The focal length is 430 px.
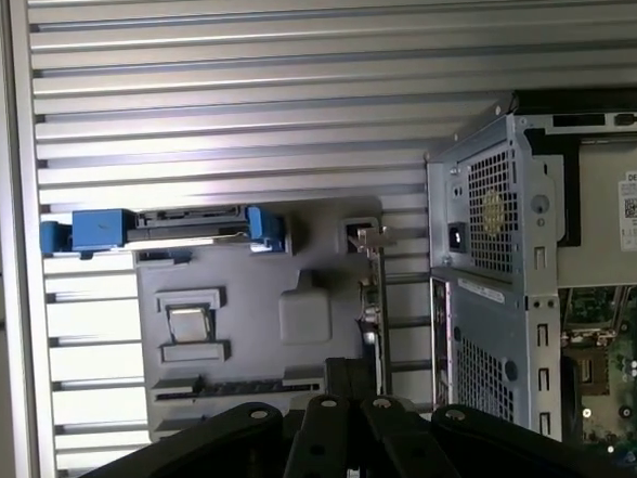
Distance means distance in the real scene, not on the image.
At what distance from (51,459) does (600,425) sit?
487 millimetres

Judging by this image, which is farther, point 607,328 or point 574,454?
point 607,328

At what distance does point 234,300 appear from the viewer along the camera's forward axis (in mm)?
369

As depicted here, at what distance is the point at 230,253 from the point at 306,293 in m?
0.150

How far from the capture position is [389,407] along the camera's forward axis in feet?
0.368

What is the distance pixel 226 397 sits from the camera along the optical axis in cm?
35.3

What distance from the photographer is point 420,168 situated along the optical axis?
1.237ft

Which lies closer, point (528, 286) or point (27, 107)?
point (528, 286)

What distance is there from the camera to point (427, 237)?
0.378 m

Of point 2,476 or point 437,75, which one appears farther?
point 2,476

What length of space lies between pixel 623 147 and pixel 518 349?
0.120m

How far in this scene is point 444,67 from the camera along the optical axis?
0.375 metres

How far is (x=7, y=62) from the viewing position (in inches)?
14.70

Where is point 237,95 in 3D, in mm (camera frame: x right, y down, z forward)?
(-71, -125, 375)

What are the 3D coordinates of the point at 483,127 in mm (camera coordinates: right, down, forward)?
(96, -65, 248)

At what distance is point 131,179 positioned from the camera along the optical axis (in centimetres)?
37.5

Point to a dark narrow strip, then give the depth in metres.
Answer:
(239, 386), 0.364 metres

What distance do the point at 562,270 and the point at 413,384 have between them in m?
0.197
